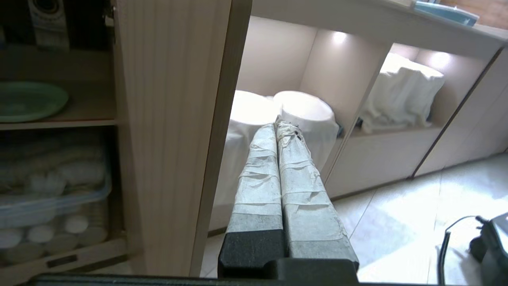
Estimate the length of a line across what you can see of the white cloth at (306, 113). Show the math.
Physical size ≈ 30.4 cm
Endpoints: (291, 91), (331, 149)
Apparent size = √((331 − 291)² + (149 − 91)²) = 70 px
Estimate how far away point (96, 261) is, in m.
0.80
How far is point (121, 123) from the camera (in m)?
0.61
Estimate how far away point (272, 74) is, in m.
1.14
